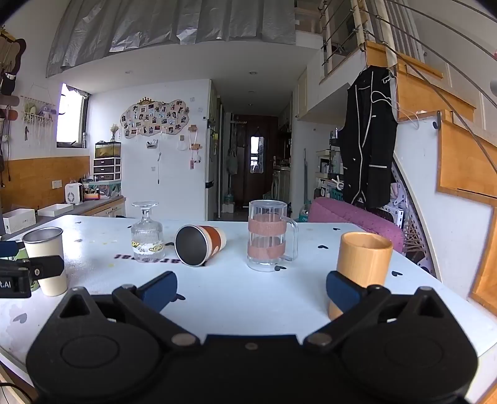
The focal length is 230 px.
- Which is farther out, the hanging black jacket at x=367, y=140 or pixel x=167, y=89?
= pixel x=167, y=89
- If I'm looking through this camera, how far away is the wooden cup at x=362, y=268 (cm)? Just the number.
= 24.2
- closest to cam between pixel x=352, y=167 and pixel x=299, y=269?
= pixel x=299, y=269
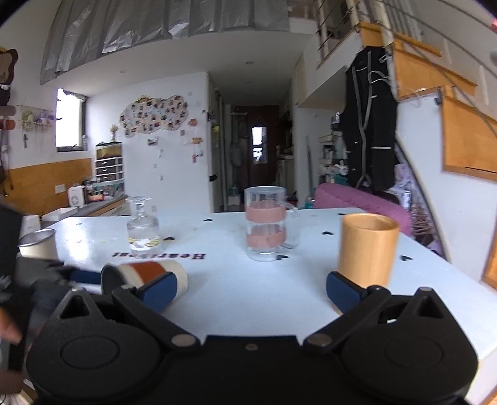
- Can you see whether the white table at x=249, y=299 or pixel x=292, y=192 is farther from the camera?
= pixel x=292, y=192
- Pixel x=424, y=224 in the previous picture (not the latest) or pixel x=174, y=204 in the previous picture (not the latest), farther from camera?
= pixel x=174, y=204 in the previous picture (not the latest)
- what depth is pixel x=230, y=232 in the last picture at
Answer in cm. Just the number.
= 57.5
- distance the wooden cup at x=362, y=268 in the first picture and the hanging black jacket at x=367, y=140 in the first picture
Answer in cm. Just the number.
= 86.4
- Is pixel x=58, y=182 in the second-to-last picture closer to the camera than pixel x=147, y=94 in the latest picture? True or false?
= True
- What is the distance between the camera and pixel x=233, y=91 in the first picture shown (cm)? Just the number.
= 284.9
